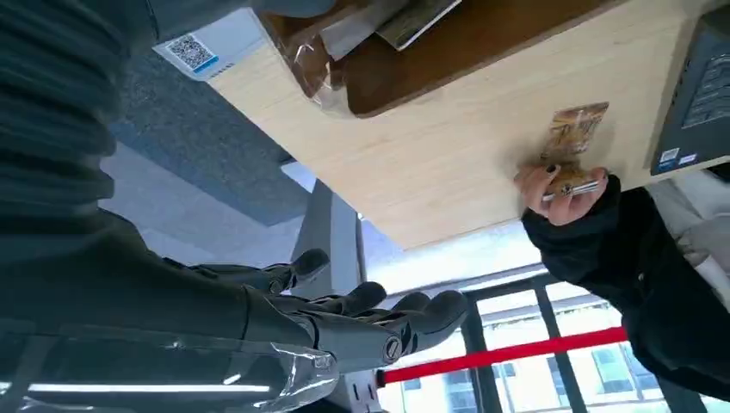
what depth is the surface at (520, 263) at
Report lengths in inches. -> 119.0 inches or so.
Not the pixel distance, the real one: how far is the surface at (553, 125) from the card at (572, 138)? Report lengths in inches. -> That's roughly 1.7 inches.
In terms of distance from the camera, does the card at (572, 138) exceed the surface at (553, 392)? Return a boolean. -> False
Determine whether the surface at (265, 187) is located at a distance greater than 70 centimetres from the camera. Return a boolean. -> True
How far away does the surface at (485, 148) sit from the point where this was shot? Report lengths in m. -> About 0.416 metres.
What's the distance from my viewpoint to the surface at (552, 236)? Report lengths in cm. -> Approximately 53.2 centimetres.
